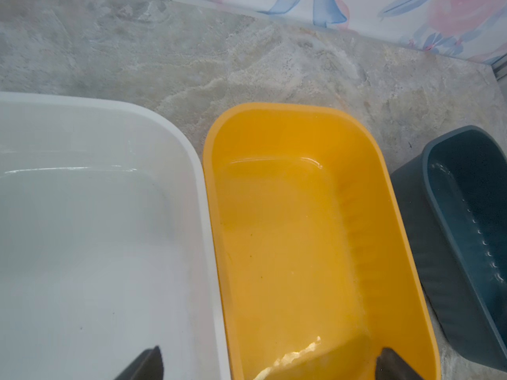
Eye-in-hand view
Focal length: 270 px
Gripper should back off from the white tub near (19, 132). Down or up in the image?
down
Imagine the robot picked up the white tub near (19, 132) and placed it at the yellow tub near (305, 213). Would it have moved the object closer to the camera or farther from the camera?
farther
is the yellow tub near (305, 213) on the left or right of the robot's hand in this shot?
right
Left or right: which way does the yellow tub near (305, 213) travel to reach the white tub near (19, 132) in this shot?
left
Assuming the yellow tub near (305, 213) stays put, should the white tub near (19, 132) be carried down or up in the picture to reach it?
down
